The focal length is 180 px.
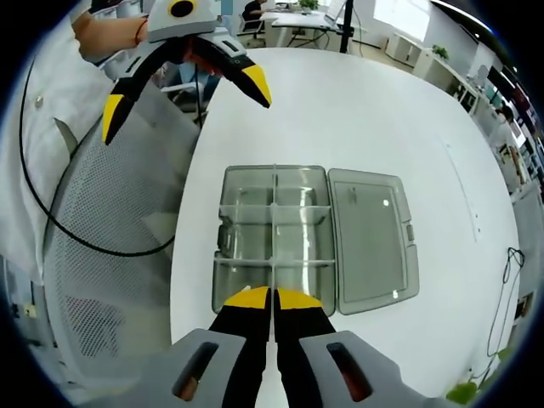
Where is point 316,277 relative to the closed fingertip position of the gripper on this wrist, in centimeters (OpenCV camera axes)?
(4.6, 1.7, 6.4)

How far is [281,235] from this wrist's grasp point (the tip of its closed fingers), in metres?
0.091

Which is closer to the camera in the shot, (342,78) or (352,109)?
(352,109)

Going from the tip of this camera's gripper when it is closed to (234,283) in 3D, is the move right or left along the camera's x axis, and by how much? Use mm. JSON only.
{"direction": "left", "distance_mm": 48}

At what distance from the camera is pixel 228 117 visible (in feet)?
0.984

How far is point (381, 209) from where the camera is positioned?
0.642 feet

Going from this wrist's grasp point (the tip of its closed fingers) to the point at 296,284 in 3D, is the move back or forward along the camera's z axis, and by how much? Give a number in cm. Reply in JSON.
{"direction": "forward", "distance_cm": 6.3}

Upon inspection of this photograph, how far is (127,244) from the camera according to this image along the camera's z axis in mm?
163

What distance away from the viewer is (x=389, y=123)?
291mm

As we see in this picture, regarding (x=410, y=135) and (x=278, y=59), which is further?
(x=278, y=59)

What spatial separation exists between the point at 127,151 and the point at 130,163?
0.69 inches

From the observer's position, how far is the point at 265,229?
215mm

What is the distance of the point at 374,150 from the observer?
0.261 m

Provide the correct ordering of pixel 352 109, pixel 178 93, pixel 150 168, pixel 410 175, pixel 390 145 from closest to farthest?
pixel 150 168
pixel 410 175
pixel 390 145
pixel 352 109
pixel 178 93

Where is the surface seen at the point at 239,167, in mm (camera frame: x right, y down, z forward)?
(-38, -47, 198)

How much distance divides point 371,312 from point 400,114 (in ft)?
1.391

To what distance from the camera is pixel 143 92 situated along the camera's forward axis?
0.578 ft

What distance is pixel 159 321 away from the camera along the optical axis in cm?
16.5

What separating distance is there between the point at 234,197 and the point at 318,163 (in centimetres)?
12.9

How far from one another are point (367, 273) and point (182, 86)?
1.035 metres

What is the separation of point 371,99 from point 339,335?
0.465 meters

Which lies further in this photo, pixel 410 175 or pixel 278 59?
pixel 278 59

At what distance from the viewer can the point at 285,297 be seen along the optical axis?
0.313ft

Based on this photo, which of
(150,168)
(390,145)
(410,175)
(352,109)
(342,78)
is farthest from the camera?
(342,78)

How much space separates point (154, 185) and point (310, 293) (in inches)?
9.73

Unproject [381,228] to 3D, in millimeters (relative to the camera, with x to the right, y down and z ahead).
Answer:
(131, 24, 188)

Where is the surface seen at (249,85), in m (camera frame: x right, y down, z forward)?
(-0.022, -0.118, 0.143)
